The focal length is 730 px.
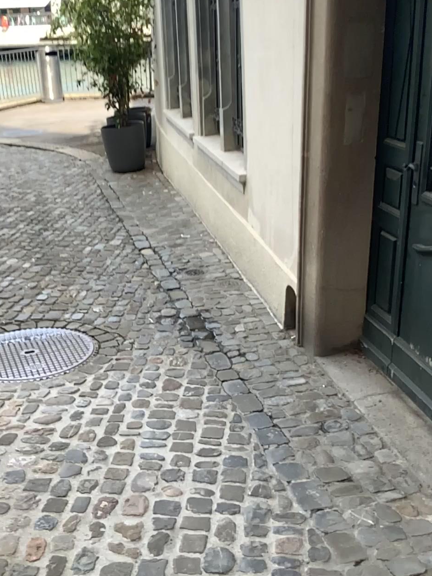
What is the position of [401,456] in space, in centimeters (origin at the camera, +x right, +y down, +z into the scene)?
(72, 66, 286)

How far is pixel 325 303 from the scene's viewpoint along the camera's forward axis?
3662 mm

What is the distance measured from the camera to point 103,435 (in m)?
3.04

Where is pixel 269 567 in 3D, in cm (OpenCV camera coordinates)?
(17, 87, 226)

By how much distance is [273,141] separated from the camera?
4273 mm

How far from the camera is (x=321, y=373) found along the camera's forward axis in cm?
357

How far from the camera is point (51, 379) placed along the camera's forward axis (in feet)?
11.7

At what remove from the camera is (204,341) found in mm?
3980

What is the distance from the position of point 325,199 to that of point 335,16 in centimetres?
80

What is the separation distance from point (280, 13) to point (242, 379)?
194 centimetres

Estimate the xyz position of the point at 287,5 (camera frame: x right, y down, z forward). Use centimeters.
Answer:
(36, -144, 383)

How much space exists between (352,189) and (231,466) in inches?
56.2

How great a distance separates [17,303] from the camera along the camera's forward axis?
460cm

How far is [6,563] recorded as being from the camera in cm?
226

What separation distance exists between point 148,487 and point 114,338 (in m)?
1.48

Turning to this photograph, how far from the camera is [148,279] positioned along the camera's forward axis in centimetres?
496

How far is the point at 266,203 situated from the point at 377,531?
239 cm
